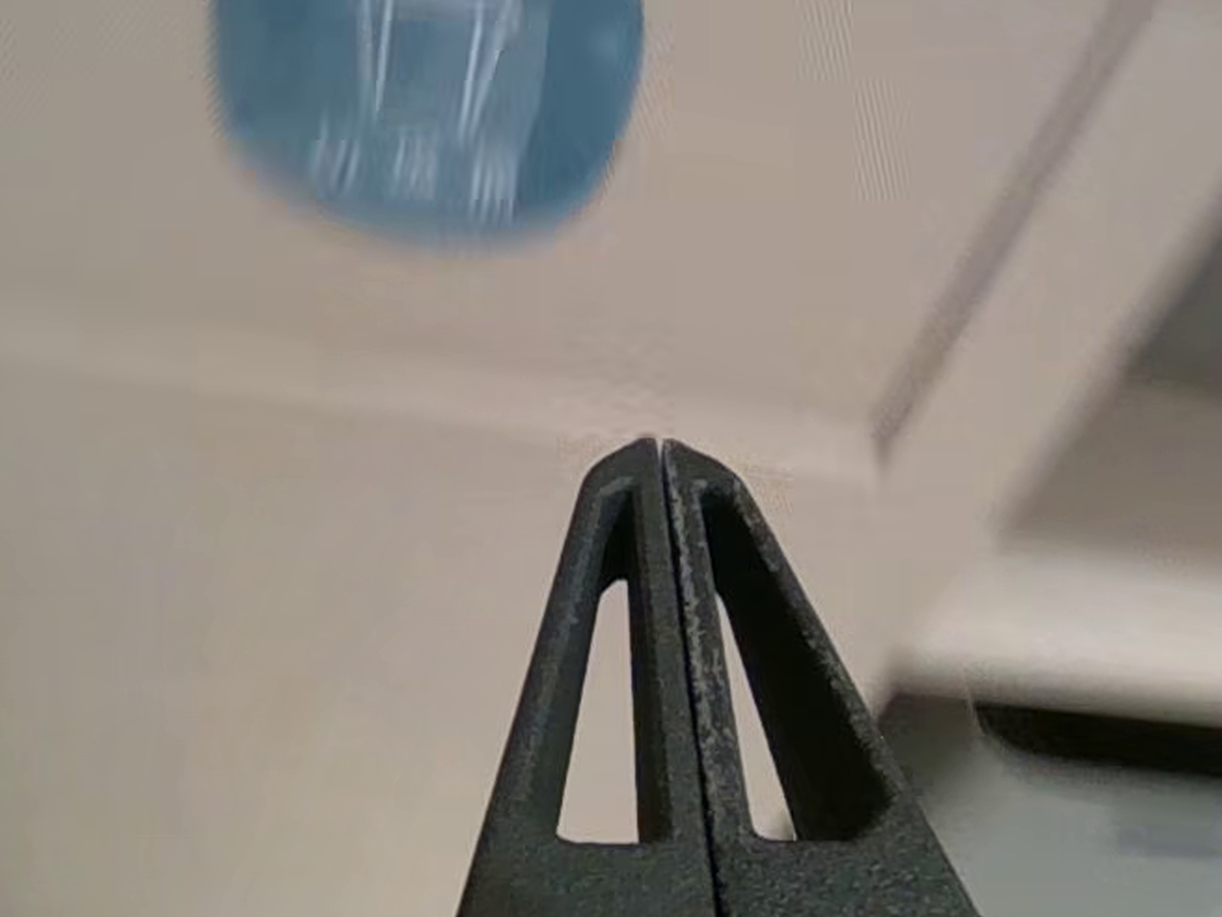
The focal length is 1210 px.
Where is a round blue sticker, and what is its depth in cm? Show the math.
Location: (427, 6)
Opposite edges: (213, 48), (641, 48)
Size in the image = 641 - 213 = 428 px
Real size ~ 9.8 cm
Distance = focal length * real size / size in the image = 1210 * 9.8 / 428 = 27.7 cm
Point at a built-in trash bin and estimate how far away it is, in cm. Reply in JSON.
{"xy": [1122, 822], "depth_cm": 62.0}
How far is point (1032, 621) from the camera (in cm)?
51.6
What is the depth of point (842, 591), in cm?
42.5
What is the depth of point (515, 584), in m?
0.415
